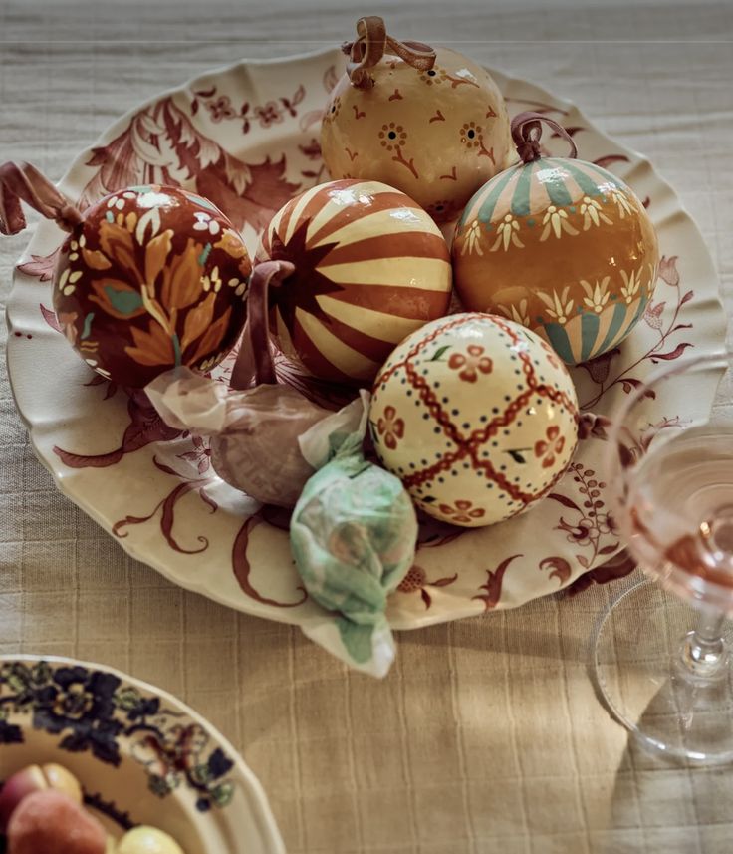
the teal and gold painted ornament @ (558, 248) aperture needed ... 7.6cm.
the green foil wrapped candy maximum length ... 9.0cm.
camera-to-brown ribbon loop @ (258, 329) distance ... 61.8cm.
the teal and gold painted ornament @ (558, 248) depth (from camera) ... 62.1cm.
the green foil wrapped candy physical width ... 4.3cm.
